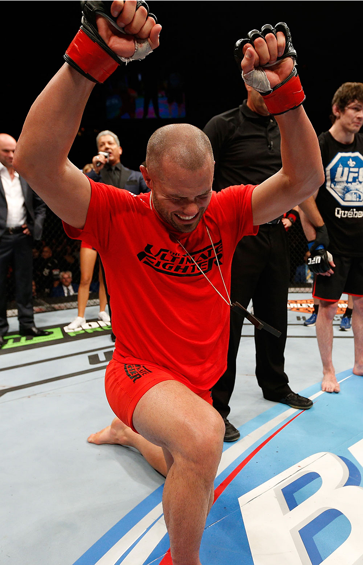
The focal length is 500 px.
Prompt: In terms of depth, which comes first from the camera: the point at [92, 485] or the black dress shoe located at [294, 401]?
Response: the point at [92, 485]

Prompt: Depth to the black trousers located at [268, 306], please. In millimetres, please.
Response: ~2315 millimetres

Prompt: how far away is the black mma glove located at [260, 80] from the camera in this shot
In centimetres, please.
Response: ~124 centimetres

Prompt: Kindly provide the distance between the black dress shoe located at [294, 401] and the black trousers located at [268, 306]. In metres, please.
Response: ~0.47 metres

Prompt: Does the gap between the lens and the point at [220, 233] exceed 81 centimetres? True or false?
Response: true

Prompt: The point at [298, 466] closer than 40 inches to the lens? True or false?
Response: false

